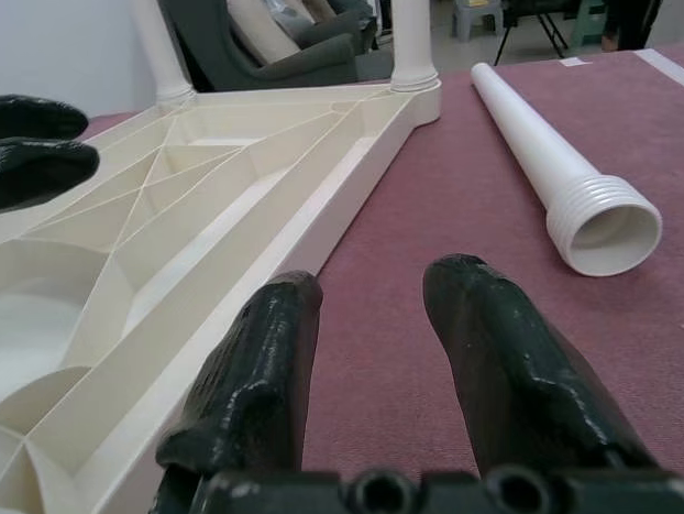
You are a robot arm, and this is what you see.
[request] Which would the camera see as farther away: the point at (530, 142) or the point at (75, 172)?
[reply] point at (530, 142)
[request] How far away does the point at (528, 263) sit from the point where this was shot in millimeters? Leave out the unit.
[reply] 260
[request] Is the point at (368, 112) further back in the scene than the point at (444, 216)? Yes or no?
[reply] yes
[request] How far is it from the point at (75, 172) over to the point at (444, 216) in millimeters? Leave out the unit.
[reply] 229
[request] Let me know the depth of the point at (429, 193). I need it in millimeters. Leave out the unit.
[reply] 352
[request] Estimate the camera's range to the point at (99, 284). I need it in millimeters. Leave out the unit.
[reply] 246
